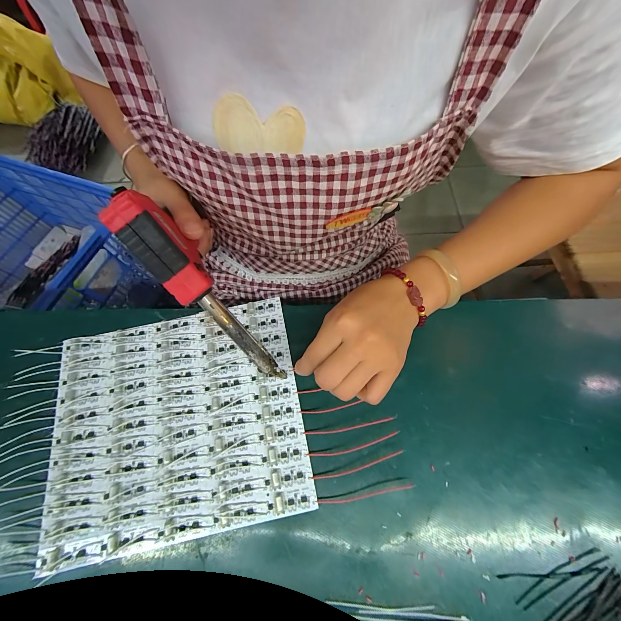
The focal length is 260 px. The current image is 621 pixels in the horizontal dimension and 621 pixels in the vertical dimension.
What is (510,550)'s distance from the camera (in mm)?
209

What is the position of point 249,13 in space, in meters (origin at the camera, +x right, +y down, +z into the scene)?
(-0.033, -0.164, 0.144)

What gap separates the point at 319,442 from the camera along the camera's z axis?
242 mm

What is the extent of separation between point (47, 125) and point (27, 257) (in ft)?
2.216

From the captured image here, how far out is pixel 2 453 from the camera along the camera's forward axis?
233mm

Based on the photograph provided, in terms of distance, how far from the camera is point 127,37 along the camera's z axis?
14.5 centimetres

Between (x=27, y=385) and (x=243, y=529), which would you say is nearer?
(x=243, y=529)

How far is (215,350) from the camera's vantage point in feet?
0.886

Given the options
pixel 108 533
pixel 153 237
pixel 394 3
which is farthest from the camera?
pixel 108 533

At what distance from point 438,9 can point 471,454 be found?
1.032 ft

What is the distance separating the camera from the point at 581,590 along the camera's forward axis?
19.9 cm

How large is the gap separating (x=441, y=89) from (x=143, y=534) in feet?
1.310

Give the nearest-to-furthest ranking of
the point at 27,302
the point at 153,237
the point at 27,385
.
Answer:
the point at 153,237 < the point at 27,385 < the point at 27,302

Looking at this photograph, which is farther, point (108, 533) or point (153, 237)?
point (108, 533)

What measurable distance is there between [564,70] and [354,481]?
34.3 cm

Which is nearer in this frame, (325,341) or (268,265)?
(325,341)

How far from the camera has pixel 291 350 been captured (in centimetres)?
26.9

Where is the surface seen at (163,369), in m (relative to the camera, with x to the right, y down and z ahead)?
(-0.149, 0.060, 0.266)

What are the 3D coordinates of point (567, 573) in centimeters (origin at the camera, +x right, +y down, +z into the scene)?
(20.0, 20.4, 20.4)

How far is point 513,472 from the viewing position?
228 millimetres

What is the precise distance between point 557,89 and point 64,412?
0.490m

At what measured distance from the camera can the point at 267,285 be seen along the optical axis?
1.210 ft

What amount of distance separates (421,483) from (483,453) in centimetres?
6.3
